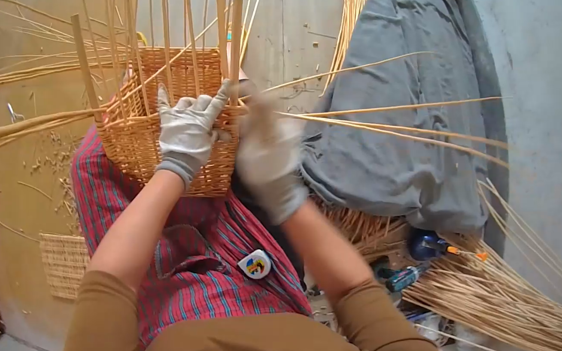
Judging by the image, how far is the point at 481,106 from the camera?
1.090 m

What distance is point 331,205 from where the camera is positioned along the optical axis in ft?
2.592

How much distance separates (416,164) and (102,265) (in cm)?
88.1

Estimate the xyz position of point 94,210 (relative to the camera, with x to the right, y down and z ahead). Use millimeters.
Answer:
(-353, 76, 412)

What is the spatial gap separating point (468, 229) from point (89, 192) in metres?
1.288

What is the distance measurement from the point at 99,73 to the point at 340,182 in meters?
0.872

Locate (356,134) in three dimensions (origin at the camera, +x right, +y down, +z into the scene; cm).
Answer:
(23.3, -12.3, 79.1)

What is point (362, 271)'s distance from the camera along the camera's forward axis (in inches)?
14.57

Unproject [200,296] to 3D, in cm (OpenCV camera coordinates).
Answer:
(-13.2, 20.9, 40.1)

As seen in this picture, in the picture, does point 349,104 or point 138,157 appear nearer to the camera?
point 138,157

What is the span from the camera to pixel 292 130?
85.7 centimetres

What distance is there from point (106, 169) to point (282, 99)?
621mm

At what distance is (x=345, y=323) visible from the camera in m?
0.339

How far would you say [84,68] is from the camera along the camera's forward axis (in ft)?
1.034

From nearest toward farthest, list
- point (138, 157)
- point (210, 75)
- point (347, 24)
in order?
1. point (138, 157)
2. point (210, 75)
3. point (347, 24)

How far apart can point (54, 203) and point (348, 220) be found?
106.7cm

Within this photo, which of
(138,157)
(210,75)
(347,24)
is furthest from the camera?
(347,24)

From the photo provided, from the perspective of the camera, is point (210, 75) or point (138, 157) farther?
point (210, 75)

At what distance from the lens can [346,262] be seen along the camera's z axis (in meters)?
0.368

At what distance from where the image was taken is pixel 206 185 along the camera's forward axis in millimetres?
579

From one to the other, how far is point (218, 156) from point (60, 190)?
662mm

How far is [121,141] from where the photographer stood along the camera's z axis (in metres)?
0.445
